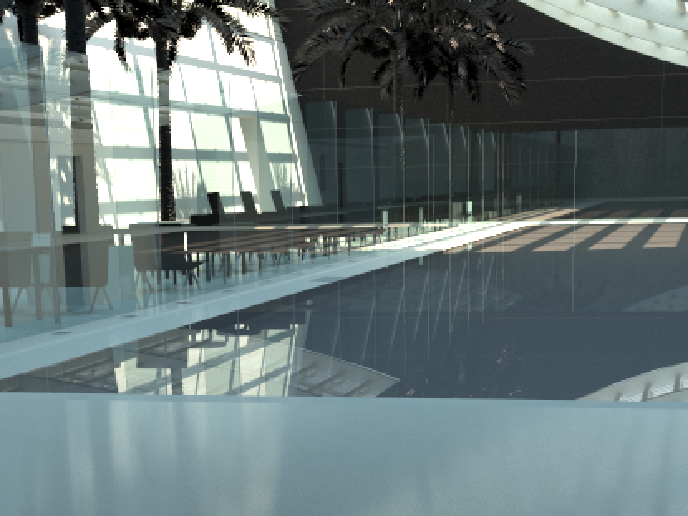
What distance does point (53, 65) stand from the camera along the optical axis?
14420 millimetres

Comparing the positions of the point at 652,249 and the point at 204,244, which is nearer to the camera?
the point at 204,244

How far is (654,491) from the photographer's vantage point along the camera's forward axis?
6256mm

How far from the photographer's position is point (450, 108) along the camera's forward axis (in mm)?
44127

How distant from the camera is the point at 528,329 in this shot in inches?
540

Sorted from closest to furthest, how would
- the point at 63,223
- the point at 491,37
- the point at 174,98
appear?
the point at 63,223 < the point at 174,98 < the point at 491,37

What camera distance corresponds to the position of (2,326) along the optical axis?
13.1 meters

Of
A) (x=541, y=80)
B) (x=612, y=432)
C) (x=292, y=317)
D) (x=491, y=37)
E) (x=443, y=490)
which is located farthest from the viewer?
(x=541, y=80)

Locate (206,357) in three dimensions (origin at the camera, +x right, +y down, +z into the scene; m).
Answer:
(-1.14, 0.82, 12.02)

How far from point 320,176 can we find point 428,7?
1328 centimetres

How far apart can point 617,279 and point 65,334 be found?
352 inches

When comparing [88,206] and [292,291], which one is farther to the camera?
[292,291]

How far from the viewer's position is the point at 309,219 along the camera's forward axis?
2349 cm

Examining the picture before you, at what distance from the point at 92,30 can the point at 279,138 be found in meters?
7.51

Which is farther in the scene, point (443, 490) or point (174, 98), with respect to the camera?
point (174, 98)

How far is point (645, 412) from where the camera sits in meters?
8.43

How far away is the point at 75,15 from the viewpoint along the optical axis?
17.7 meters

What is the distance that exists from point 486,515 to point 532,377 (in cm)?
457

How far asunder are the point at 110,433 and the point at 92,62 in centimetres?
792

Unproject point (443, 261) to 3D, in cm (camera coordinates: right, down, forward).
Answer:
(172, 9, 2550)

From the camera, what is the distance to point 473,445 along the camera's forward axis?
7470 millimetres

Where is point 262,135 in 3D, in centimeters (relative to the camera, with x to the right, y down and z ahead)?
(-115, -168, 2109)

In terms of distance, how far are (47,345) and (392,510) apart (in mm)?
7530
